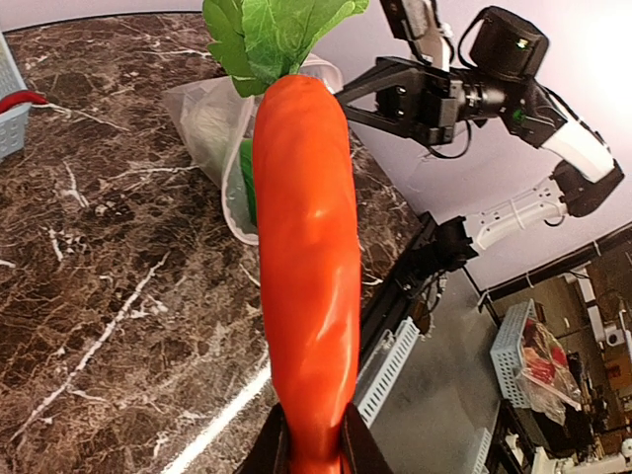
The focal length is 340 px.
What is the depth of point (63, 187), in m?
0.32
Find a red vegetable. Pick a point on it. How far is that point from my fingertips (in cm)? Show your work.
Where the fingertips would meet: at (315, 417), depth ≈ 9.2 cm
Red vegetable: at (301, 160), depth ≈ 11.2 cm
Ahead = object depth − fingertip depth = 11.2 − 9.2 = 2.0 cm
Right of the fingertips ≈ -0.4 cm
Down from the fingertips ≈ -8.0 cm
Total distance = √(ahead² + right² + down²) = √(2.0² + (-0.4)² + (-8.0)²) = 8.3 cm
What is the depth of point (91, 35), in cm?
42.2
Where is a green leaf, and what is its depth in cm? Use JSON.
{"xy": [281, 29], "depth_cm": 14.5}
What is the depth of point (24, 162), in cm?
29.7
